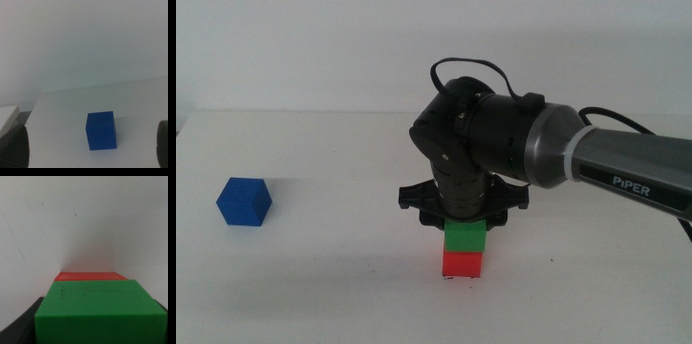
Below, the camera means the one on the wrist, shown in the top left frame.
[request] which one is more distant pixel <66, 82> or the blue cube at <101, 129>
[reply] pixel <66, 82>
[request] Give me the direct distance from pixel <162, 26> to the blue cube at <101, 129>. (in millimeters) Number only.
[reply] 349
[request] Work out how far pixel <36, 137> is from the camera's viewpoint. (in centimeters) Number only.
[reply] 46.6
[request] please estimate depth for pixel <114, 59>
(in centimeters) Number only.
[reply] 60.9
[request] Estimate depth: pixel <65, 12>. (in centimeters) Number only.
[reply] 55.7
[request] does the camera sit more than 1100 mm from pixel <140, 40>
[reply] No
